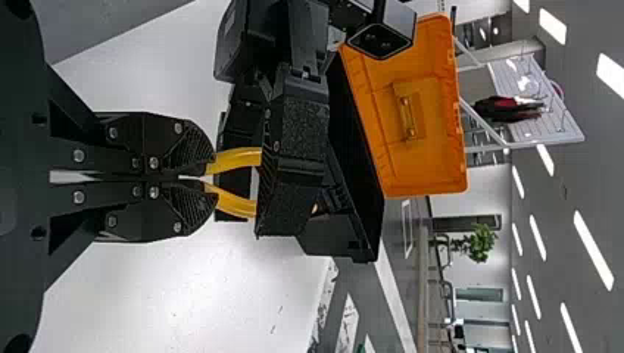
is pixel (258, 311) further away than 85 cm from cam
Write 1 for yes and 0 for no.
0
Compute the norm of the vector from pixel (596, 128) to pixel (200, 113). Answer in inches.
My estimate is 215 in.
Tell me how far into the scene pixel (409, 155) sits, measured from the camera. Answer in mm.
689 mm, roughly.
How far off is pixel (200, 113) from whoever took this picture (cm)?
It's about 43 cm away.
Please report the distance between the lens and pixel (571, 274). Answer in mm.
Pixel (571, 274) sits about 5446 mm away.
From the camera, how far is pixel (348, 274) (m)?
I'd estimate 3.05 m.
